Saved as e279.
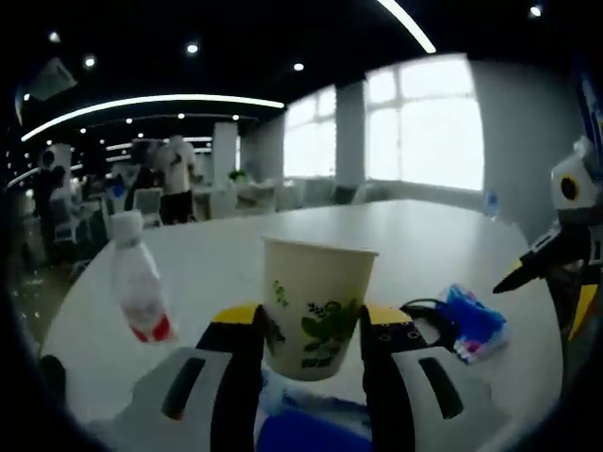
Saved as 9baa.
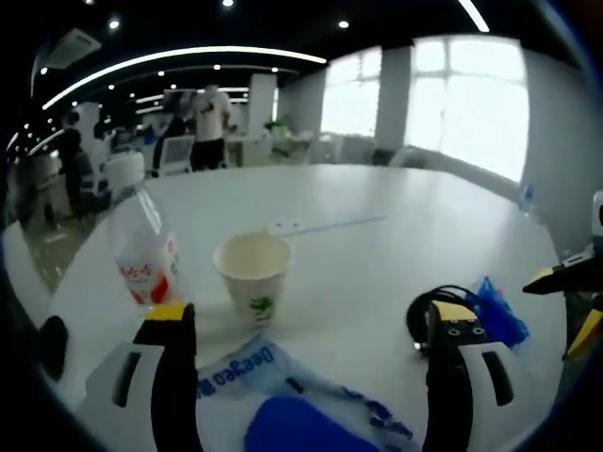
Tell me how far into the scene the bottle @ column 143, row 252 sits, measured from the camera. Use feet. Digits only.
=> 0.3
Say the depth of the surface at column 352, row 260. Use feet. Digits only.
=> 1.0
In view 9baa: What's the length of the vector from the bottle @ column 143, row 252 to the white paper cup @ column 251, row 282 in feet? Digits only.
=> 0.3
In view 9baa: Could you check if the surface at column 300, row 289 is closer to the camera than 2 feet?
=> Yes
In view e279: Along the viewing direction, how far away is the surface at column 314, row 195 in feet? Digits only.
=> 8.3
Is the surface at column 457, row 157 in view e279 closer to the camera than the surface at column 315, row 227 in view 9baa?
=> No
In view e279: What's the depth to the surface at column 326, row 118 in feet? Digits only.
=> 10.9
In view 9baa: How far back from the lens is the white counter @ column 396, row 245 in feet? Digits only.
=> 1.1
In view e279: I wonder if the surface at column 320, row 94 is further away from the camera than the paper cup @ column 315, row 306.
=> Yes
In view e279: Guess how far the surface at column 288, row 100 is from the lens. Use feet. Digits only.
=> 13.6
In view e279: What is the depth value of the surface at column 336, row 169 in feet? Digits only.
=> 10.7
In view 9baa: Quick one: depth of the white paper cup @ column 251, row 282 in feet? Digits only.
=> 0.5
